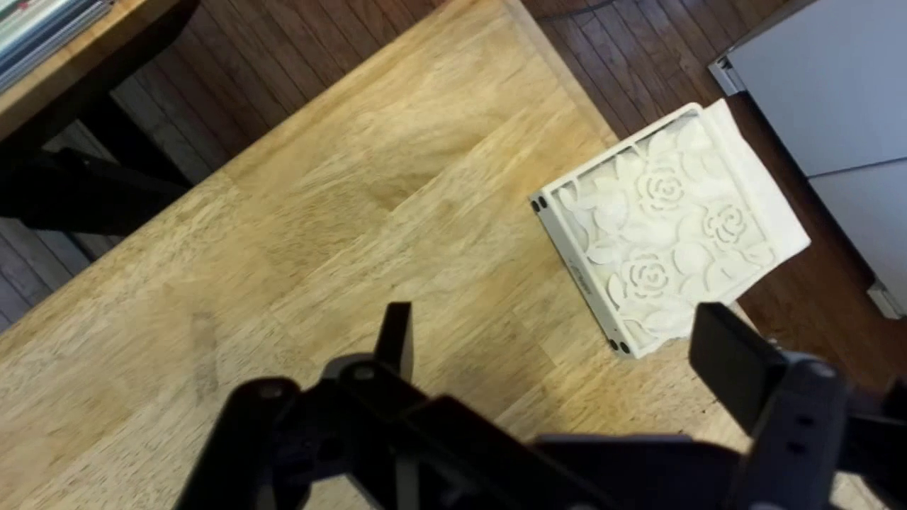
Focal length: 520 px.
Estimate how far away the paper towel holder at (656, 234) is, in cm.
44.9
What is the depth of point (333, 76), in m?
1.324
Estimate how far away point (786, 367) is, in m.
0.120
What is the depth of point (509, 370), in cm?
44.1
